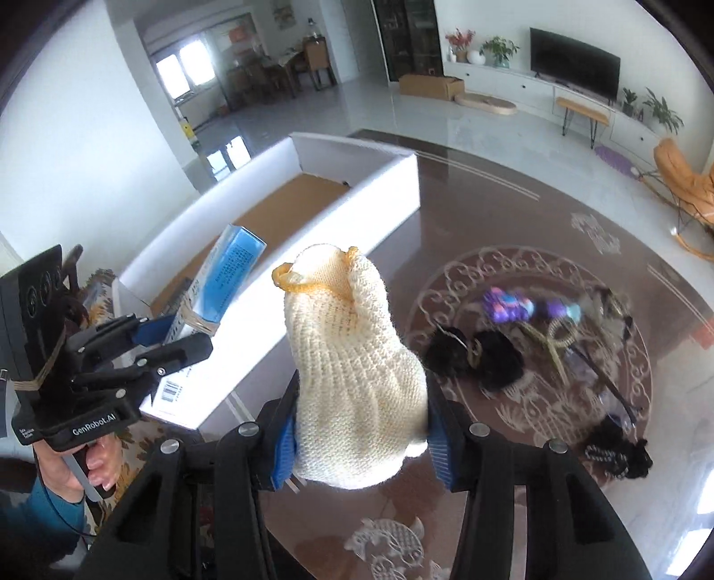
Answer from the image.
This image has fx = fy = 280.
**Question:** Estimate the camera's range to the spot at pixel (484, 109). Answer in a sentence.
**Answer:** Seen from the camera, the spot at pixel (484, 109) lies at a depth of 1800 millimetres.

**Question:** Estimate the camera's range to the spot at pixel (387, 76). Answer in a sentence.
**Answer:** Seen from the camera, the spot at pixel (387, 76) lies at a depth of 2466 millimetres.

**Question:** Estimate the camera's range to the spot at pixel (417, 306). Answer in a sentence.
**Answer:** Seen from the camera, the spot at pixel (417, 306) lies at a depth of 342 millimetres.

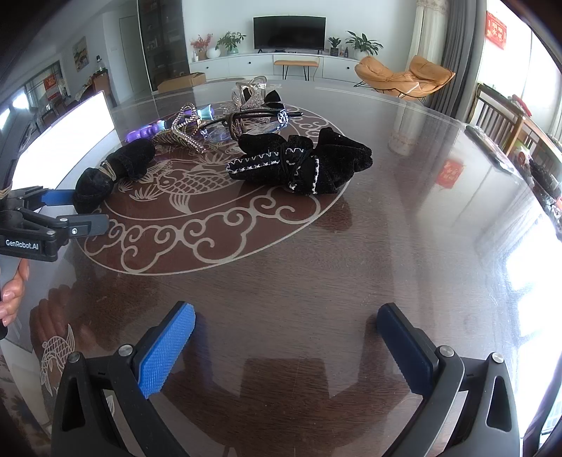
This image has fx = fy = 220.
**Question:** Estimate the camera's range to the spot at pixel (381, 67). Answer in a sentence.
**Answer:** Seen from the camera, the spot at pixel (381, 67) lies at a depth of 1359 millimetres.

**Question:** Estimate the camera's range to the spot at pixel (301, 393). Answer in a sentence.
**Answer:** Seen from the camera, the spot at pixel (301, 393) lies at a depth of 91 millimetres.

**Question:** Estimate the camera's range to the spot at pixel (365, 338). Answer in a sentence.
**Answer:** Seen from the camera, the spot at pixel (365, 338) lies at a depth of 107 millimetres.

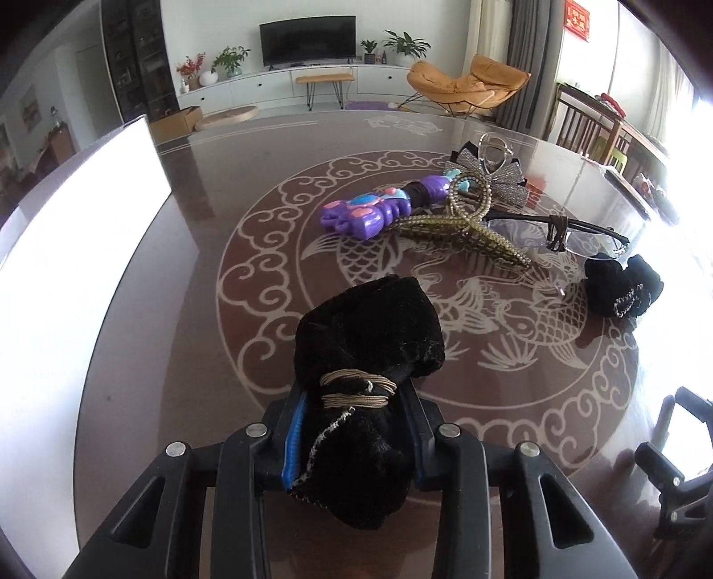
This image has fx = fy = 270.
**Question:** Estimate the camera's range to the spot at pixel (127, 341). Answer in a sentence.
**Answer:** Seen from the camera, the spot at pixel (127, 341) lies at a depth of 145 millimetres.

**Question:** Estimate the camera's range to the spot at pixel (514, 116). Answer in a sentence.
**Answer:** Seen from the camera, the spot at pixel (514, 116) lies at a depth of 1652 millimetres.

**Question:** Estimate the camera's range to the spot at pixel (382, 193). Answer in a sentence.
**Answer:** Seen from the camera, the spot at pixel (382, 193) lies at a depth of 180 millimetres.

